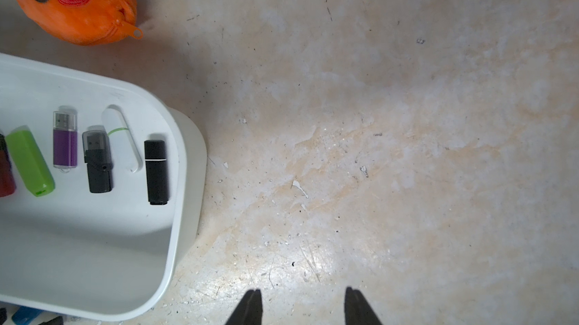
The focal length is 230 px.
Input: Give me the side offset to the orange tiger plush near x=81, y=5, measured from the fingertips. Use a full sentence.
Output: To be in line with the orange tiger plush near x=81, y=5, the fingertips should slide 15.4 cm to the left.
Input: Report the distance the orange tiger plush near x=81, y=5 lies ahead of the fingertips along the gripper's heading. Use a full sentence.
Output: Only counting the approach direction, the orange tiger plush near x=81, y=5 is forward of the fingertip plane by 13.5 cm.
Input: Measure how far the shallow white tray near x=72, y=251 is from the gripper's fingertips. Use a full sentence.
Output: Measured at the fingertips, my distance to the shallow white tray near x=72, y=251 is 24.2 cm.
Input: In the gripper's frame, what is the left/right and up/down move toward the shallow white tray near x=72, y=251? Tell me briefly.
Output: Go 20.9 cm to the left and 7.0 cm down.
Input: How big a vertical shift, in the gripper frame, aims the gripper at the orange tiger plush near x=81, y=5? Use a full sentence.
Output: In the wrist view, the vertical jog that puts the tool tip in line with the orange tiger plush near x=81, y=5 is 11.6 cm up.
